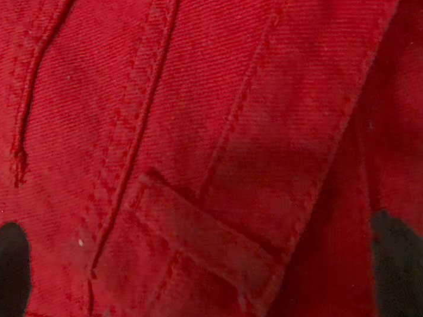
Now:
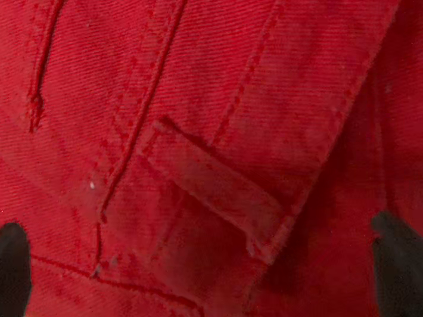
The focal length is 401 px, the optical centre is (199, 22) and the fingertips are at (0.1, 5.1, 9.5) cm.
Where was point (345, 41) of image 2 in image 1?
[326, 87]
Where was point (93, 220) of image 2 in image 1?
[84, 276]
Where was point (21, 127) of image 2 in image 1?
[6, 182]
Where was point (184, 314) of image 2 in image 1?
out of view
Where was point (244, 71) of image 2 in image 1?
[228, 120]
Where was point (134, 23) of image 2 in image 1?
[116, 73]
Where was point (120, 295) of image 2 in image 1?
out of view
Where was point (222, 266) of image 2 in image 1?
out of view
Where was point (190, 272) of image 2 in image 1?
out of view
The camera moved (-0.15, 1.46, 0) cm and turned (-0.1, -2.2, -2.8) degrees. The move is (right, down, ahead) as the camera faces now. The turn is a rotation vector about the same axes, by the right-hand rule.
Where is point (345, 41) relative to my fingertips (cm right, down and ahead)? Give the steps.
Match in image 1: (326, 87)
Lens distortion: small
With the camera's turn undone = (326, 87) rotated by (0.1, 2.2, 2.8) degrees = (340, 94)
Parallax in y = 94 - 41 = 53 px
Pixels from centre = 94 - 22 = 72 px
Depth = (focal length * move down - pixels from centre * move ahead) / parallax = (401 * 1.46 - 72 * 0) / 53 = (585.46 - 0) / 53 = 585.46 / 53 = 11.0 cm
Right of the camera = (x - centre x) * depth / focal length = (345 - 199) * 11.0 / 401 = 4.0 cm
Down from the camera = (y - centre y) * depth / focal length = (41 - 22) * 11.0 / 401 = 0.5 cm
Offset = (right, down, depth) - fingertips = (4.0, 0.5, 11.0) - (0.1, 5.1, 9.5) = (3.9, -4.6, 1.5) cm
Between the fingers? no
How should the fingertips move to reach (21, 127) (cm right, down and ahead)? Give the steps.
Match in image 1: (6, 182)
Lens distortion: small, but non-square pixels can throw off triangulation
Depth: about 15.1 cm
Right of the camera: about -6.7 cm
Down from the camera: about 3.7 cm
Offset = (right, down, depth) - fingertips = (-6.7, 3.7, 15.1) - (0.1, 5.1, 9.5) = (-6.8, -1.4, 5.6) cm
Between the fingers? no
